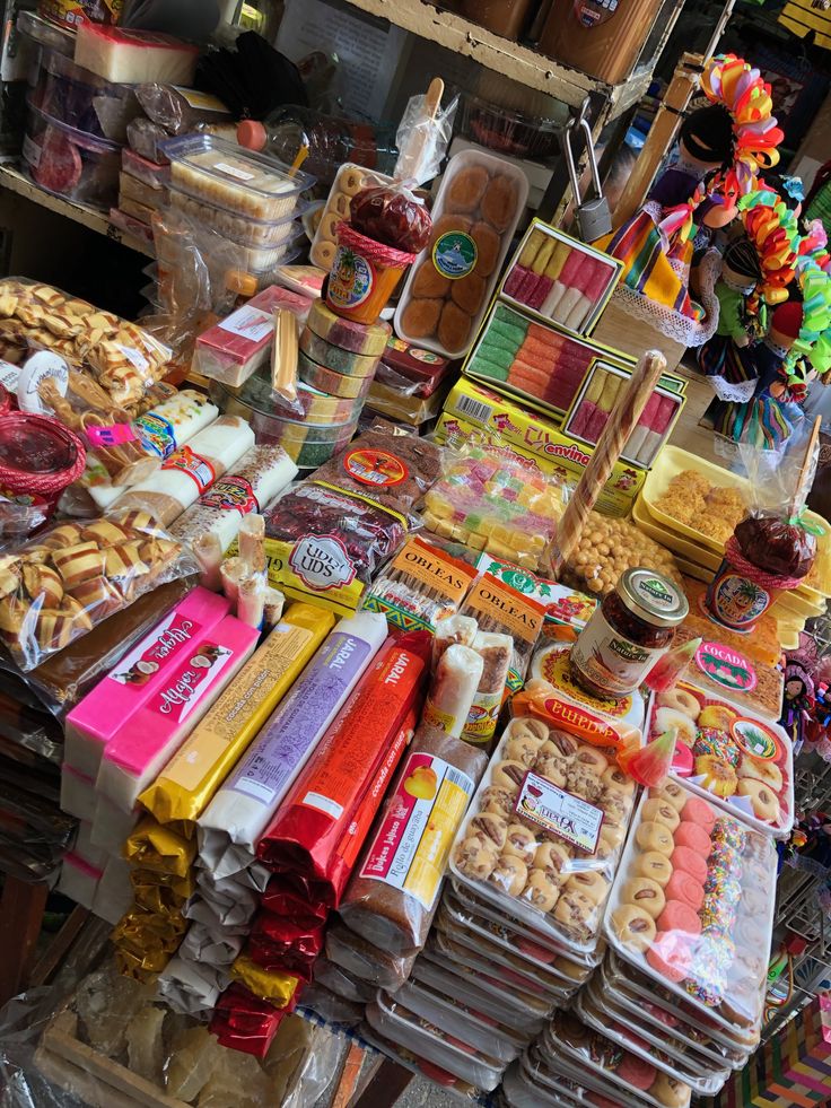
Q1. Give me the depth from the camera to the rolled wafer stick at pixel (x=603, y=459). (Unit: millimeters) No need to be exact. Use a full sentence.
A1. Seen from the camera, the rolled wafer stick at pixel (x=603, y=459) lies at a depth of 973 millimeters.

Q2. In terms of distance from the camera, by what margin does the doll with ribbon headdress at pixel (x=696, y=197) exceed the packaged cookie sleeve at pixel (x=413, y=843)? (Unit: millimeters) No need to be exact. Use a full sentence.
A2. Depth-wise, the doll with ribbon headdress at pixel (x=696, y=197) exceeds the packaged cookie sleeve at pixel (x=413, y=843) by 487 millimeters.

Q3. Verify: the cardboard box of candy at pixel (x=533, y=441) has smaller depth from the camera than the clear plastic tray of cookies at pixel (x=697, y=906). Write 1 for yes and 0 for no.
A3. 0

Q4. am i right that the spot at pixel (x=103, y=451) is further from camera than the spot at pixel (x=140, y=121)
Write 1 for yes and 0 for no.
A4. 0

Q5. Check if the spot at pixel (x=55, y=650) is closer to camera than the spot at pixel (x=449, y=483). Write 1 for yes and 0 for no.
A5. 1

